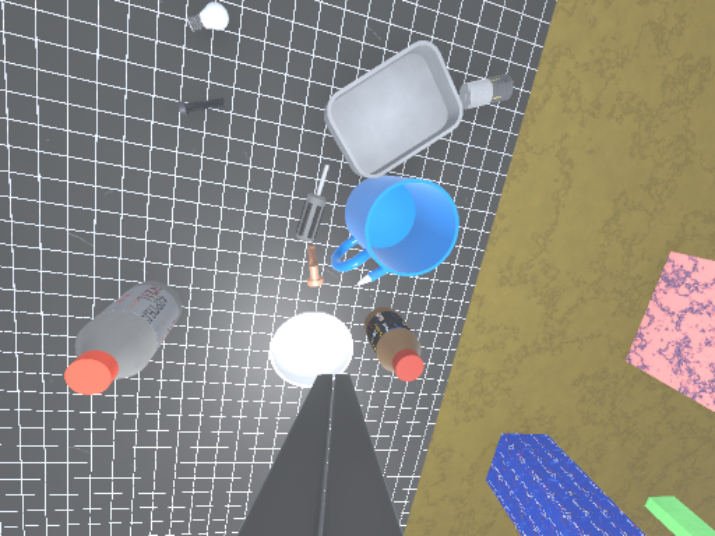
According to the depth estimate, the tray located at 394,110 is 38.6 cm from the camera.
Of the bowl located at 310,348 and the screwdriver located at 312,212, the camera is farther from the bowl.
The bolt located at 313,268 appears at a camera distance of 40.5 cm.
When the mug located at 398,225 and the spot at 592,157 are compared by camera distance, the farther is the spot at 592,157.
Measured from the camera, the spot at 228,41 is 34.2 cm away.
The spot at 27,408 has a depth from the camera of 39.9 cm.
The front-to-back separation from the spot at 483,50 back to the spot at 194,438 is 6.1 cm.
